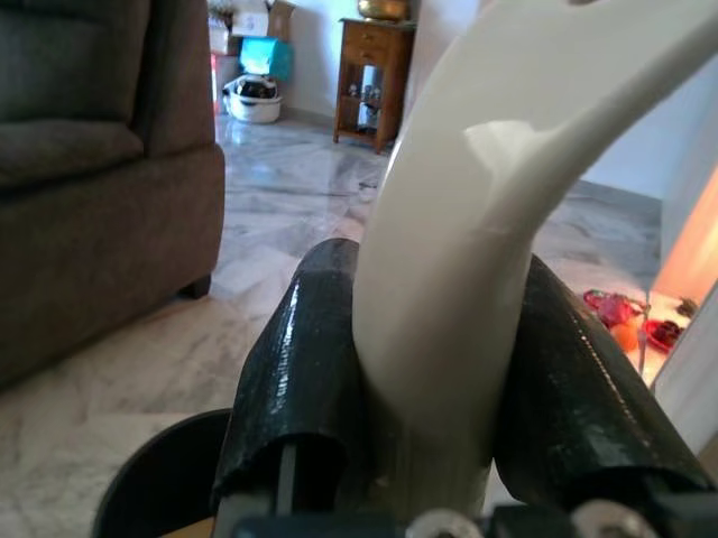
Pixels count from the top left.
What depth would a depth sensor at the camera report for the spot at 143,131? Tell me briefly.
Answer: Depth: 921 millimetres.
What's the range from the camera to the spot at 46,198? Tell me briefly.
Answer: Looks like 806 millimetres.
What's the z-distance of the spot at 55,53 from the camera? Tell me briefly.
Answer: Somewhere near 832 millimetres.
